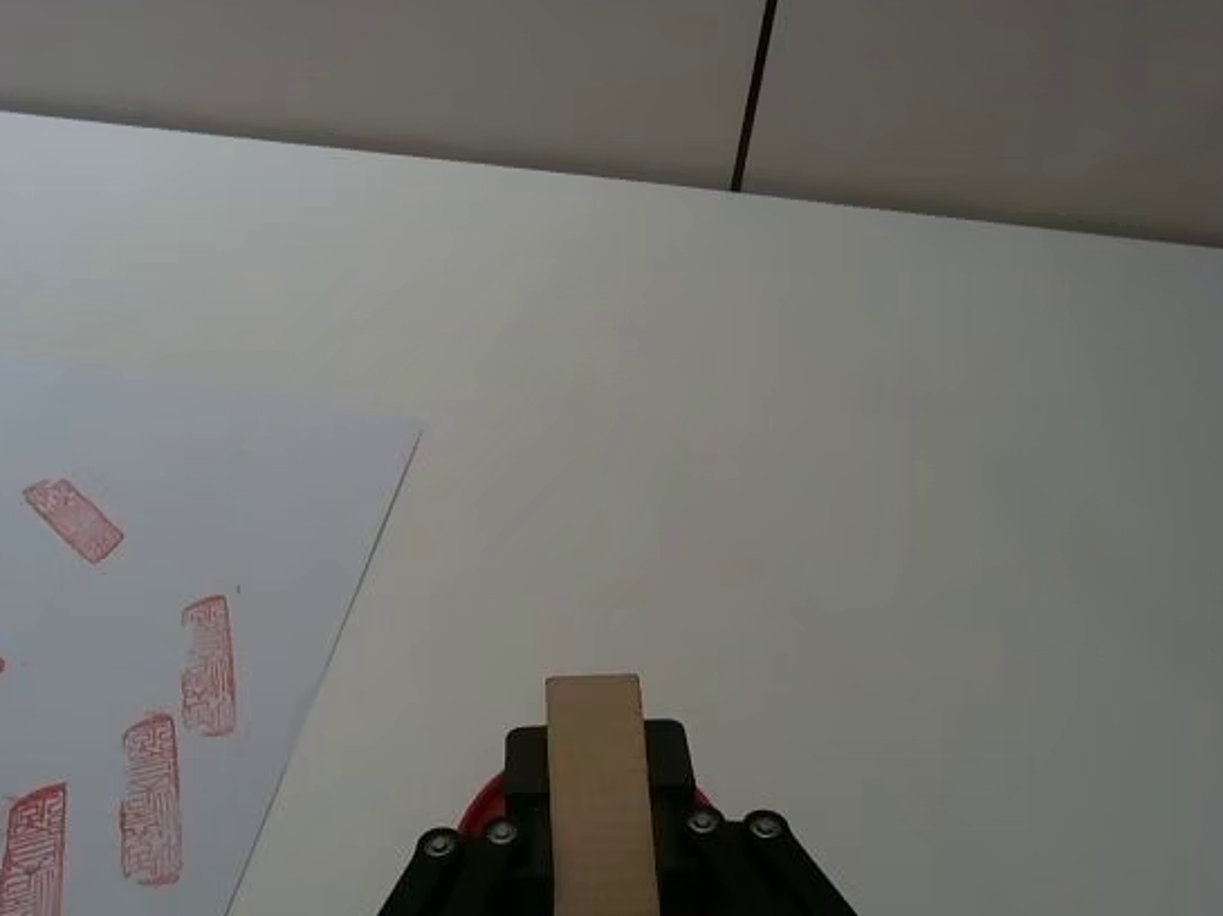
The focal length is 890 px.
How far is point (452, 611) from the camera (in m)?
0.25
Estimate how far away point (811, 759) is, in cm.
22.7
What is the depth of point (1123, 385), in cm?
33.8
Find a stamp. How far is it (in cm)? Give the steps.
Position in the image: (32, 865)
Endpoints: (1, 880), (61, 885)
Span in the image = √((61 − 1)² + (885 − 880)²) = 60 px
Real span ≈ 1.3 cm
Distance = focal length × real span ÷ span in the image = 890 × 1.3 ÷ 60 = 19.3 cm
